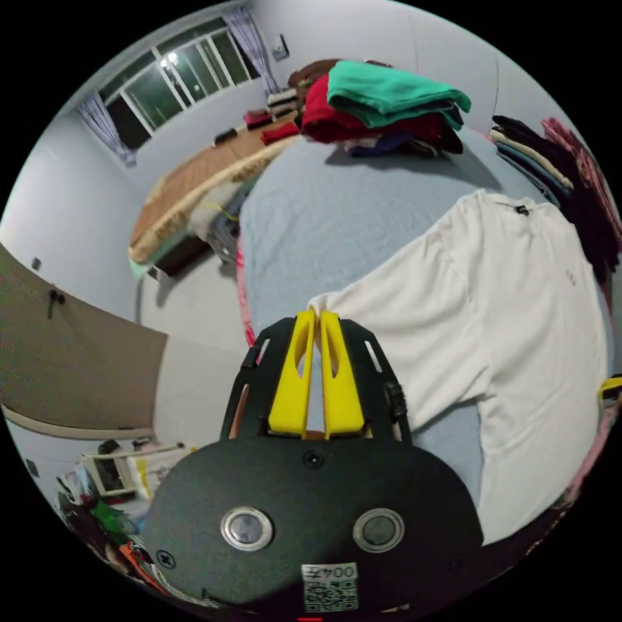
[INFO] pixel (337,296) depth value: 9 inches
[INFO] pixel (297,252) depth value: 11 inches
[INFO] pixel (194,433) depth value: 42 inches
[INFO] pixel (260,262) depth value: 11 inches
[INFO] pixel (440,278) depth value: 8 inches
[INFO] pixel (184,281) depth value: 60 inches
